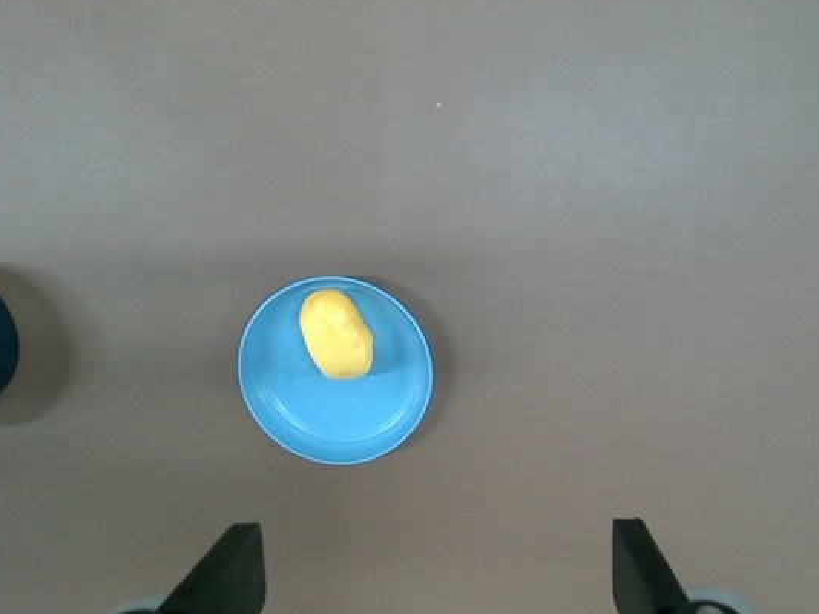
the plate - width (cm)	19.8
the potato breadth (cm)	6.0
